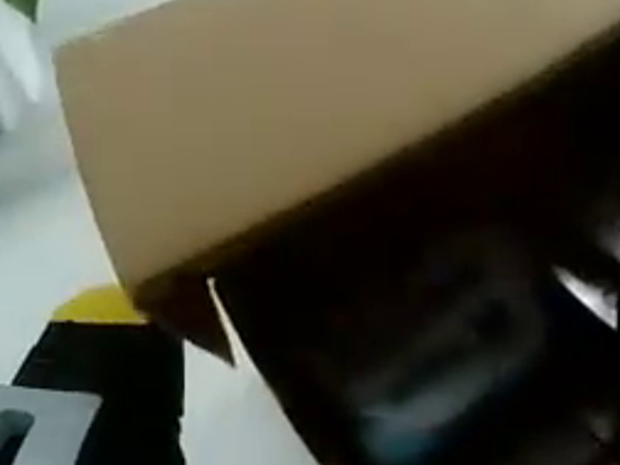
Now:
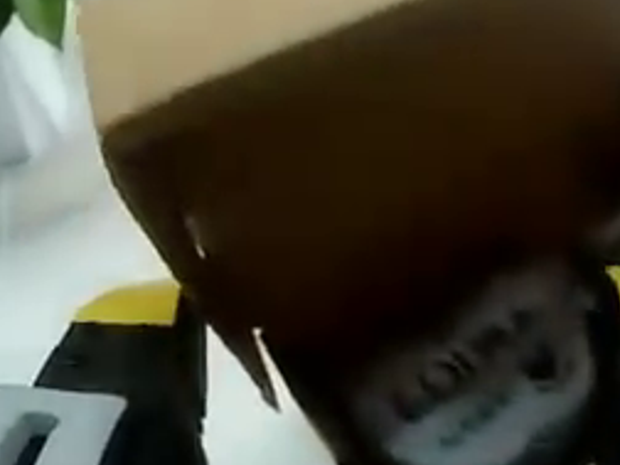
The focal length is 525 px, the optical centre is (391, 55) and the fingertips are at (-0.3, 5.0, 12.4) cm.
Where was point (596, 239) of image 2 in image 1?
[553, 204]
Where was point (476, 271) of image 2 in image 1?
[433, 231]
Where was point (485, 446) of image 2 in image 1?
[433, 401]
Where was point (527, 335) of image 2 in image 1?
[478, 292]
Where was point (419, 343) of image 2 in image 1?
[372, 300]
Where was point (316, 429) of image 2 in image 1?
[263, 376]
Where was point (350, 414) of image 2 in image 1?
[302, 369]
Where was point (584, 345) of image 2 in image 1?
[535, 302]
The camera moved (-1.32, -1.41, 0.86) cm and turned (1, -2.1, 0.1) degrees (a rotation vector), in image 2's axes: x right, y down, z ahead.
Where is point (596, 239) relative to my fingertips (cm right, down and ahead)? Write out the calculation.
Same point in image 1: (553, 204)
Lens distortion: too large to triangulate
Depth by eye ~ 23.6 cm
Right of the camera ~ 10.3 cm
Down from the camera ~ 9.2 cm
From the fingertips = (right, down, depth) - fingertips = (10.3, 9.2, 23.6) - (-0.3, 5.0, 12.4) = (10.6, 4.2, 11.2) cm
Between the fingers? no
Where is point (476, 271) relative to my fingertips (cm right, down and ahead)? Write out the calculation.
Same point in image 1: (433, 231)
Lens distortion: too large to triangulate
Depth by eye ~ 22.9 cm
Right of the camera ~ 4.0 cm
Down from the camera ~ 10.2 cm
From the fingertips = (right, down, depth) - fingertips = (4.0, 10.2, 22.9) - (-0.3, 5.0, 12.4) = (4.3, 5.2, 10.5) cm
Between the fingers? no
